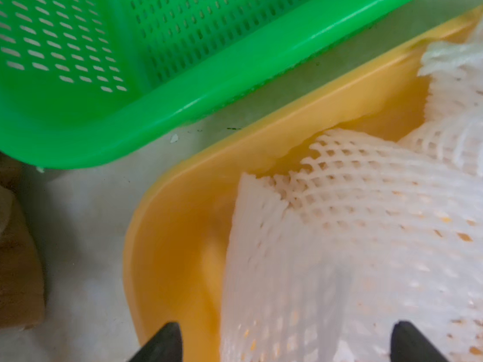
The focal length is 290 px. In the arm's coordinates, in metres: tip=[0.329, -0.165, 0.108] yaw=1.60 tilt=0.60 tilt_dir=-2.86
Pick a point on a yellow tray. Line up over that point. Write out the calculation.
Yellow tray: at (180, 196)
Spot straight below the gripper: (298, 305)
Offset right in the image ≈ -0.064 m
Offset up in the image ≈ 0.046 m
Image right, in the arm's axes = (cos(yaw), sin(yaw)) = (cos(1.60), sin(1.60)) = (-0.029, 1.000)
Image up, in the arm's axes = (-sin(yaw), cos(yaw)) = (-1.000, -0.029)
Move = offset right × image right + offset up × image up = -0.064 × (-0.029, 1.000) + 0.046 × (-1.000, -0.029) = (-0.044, -0.065) m
New position = tip + move = (0.329, -0.165) + (-0.044, -0.065) = (0.285, -0.230) m
Distance to move = √((-0.044)² + (-0.065)²) = 0.078 m
Lined up already (within 0.02 m)? 0.078 ≥ 0.02, so no
